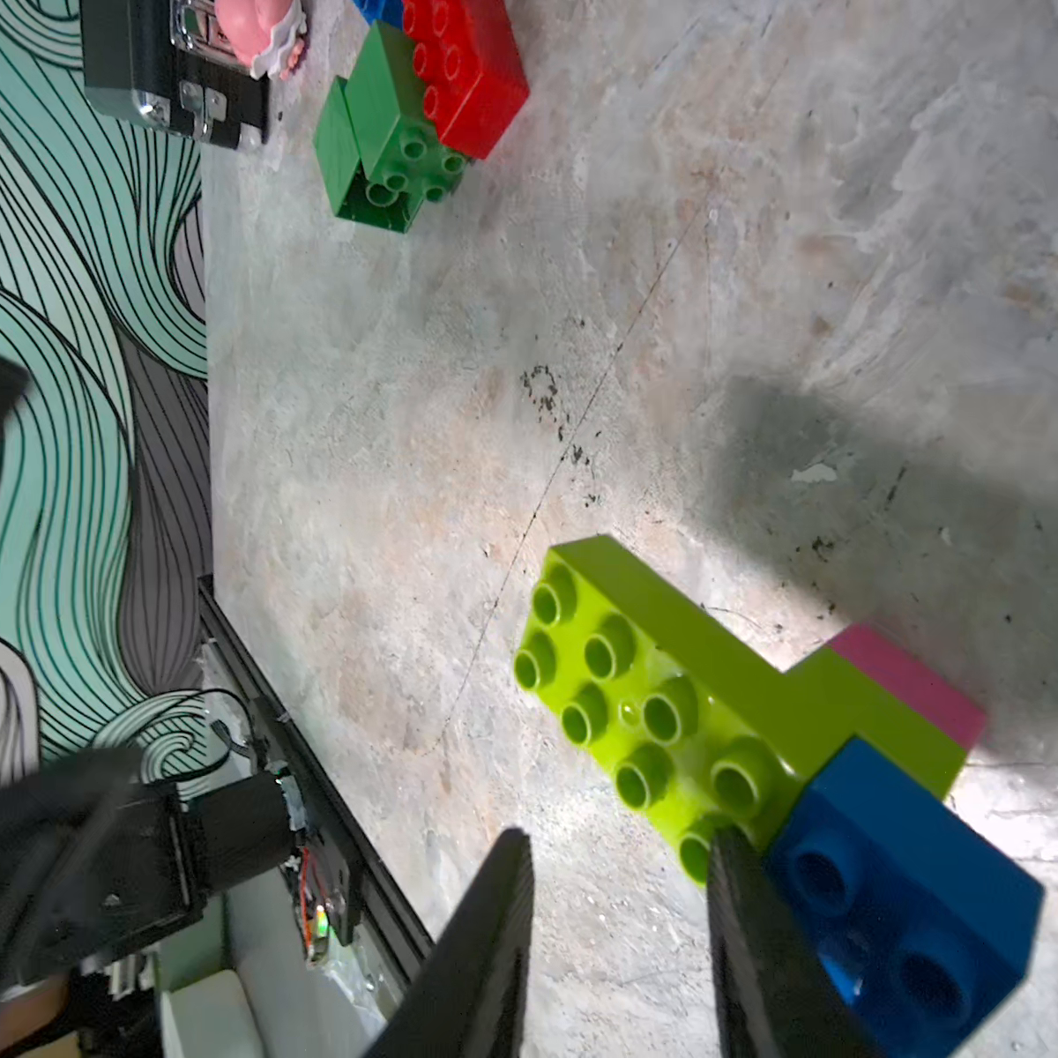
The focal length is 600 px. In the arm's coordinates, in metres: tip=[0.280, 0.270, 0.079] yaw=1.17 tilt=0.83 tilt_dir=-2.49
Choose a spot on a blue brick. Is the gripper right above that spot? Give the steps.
Blue brick: at (909, 880)
Where the gripper would land: (656, 832)
Error right in the image ≈ 0.041 m
Error up in the image ≈ 0.011 m (as if seen from straight overhead; perspective puts the point's pixel below the landing spot)
Image right, in the arm's axes = (cos(yaw), sin(yaw)) = (cos(1.17), sin(1.17)) = (0.390, 0.921)
Image up, in the arm's axes = (-sin(yaw), cos(yaw)) = (-0.921, 0.390)
Move = error right × image right + error up × image up = 0.041 × (0.390, 0.921) + 0.011 × (-0.921, 0.390) = (0.006, 0.042) m
Goal = tip + move = (0.280, 0.270) + (0.006, 0.042) = (0.286, 0.312) m
Distance to move = √(0.006² + 0.042²) = 0.042 m
Lined up (within 0.02 m)? 0.042 ≥ 0.02, so no
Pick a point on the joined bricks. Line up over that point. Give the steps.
Joined bricks: at (688, 696)
Where the gripper would land: (656, 832)
Error right in the image ≈ 0.007 m
Error up in the image ≈ 0.025 m
Image right, in the arm's axes = (cos(yaw), sin(yaw)) = (cos(1.17), sin(1.17)) = (0.390, 0.921)
Image up, in the arm's axes = (-sin(yaw), cos(yaw)) = (-0.921, 0.390)
Move = error right × image right + error up × image up = 0.007 × (0.390, 0.921) + 0.025 × (-0.921, 0.390) = (-0.020, 0.016) m
Goal = tip + move = (0.280, 0.270) + (-0.020, 0.016) = (0.260, 0.286) m
Distance to move = √((-0.020)² + 0.016²) = 0.026 m
Already lined up (within 0.02 m)? 0.026 ≥ 0.02, so no
